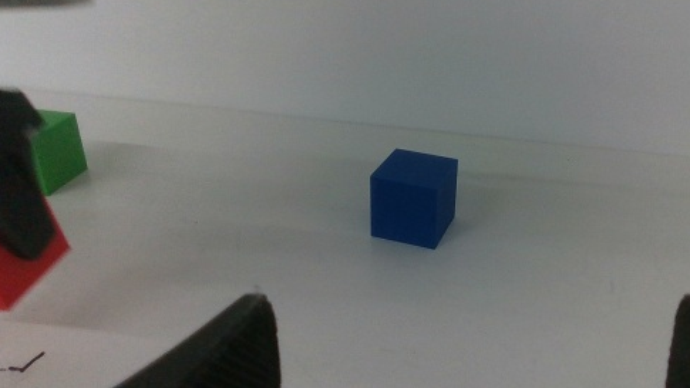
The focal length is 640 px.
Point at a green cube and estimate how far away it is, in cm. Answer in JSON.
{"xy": [53, 149], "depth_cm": 50.8}
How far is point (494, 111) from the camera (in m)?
0.632
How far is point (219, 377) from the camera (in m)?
0.092
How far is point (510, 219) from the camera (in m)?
0.505
